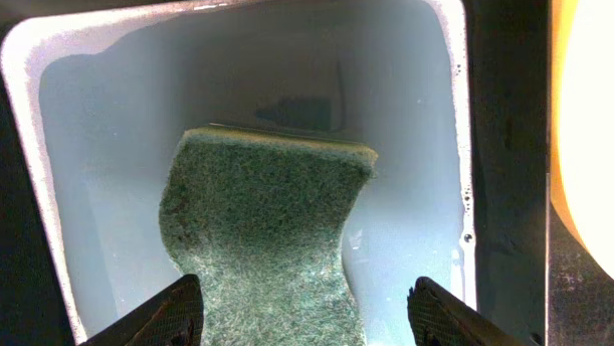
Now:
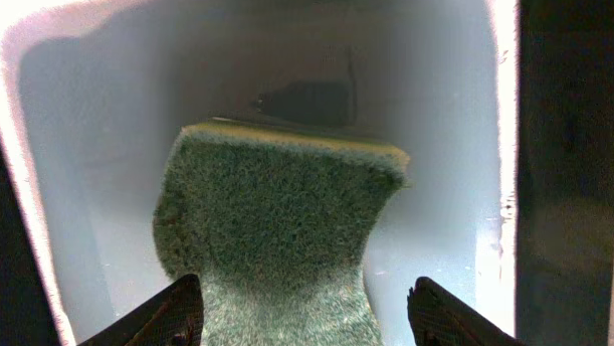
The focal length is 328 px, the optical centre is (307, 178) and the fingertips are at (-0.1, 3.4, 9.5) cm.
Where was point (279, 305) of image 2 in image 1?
[268, 282]
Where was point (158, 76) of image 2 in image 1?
[163, 87]
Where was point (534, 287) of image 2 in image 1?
[489, 266]
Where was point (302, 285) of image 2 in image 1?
[288, 264]
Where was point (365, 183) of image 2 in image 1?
[339, 176]
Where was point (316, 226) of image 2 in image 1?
[299, 213]
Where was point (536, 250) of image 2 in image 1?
[490, 235]
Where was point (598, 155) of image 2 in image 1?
[531, 153]
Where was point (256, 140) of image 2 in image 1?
[248, 140]
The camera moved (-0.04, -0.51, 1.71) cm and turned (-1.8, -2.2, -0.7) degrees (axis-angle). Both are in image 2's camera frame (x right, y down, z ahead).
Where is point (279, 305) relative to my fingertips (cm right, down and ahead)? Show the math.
Match in image 1: (268, 282)
Lens distortion: small
Without the rotation = (268, 282) rotated by (1.8, 2.2, 0.7) degrees = (280, 270)
Shift in y = 270 - 305 = -35 px
Pixels from centre = 270 - 178 = 92 px
Depth = (focal length * move down - pixels from centre * move ahead) / shift = (328 * (-0.51) - 92 * 1.71) / (-35) = (-167.28 - 157.32) / (-35) = -324.6 / (-35) = 9.3 cm
Right of the camera = (x - centre x) * depth / focal length = (279 - 307) * 9.3 / 328 = -0.8 cm
Down from the camera = (y - centre y) * depth / focal length = (305 - 178) * 9.3 / 328 = 3.6 cm
Offset = (right, down, depth) - fingertips = (-0.8, 3.6, 9.3) - (-0.1, 3.4, 9.5) = (-0.7, 0.2, -0.2) cm
Between the fingers? yes
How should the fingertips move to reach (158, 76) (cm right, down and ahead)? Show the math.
Match in image 1: (163, 87)
Lens distortion: small
Without the rotation = (163, 87) rotated by (1.8, 2.2, 0.7) degrees = (178, 76)
Shift in x = 178 - 158 = 20 px
Pixels from centre = 178 - 307 = -129 px
Depth = (focal length * move right - pixels from centre * move ahead) / shift = (328 * (-0.04) - (-129) * 1.71) / 20 = (-13.12 - (-220.59)) / 20 = 207.47 / 20 = 10.4 cm
Right of the camera = (x - centre x) * depth / focal length = (158 - 307) * 10.4 / 328 = -4.7 cm
Down from the camera = (y - centre y) * depth / focal length = (76 - 178) * 10.4 / 328 = -3.2 cm
Offset = (right, down, depth) - fingertips = (-4.7, -3.2, 10.4) - (-0.1, 3.4, 9.5) = (-4.6, -6.6, 0.9) cm
Between the fingers? no
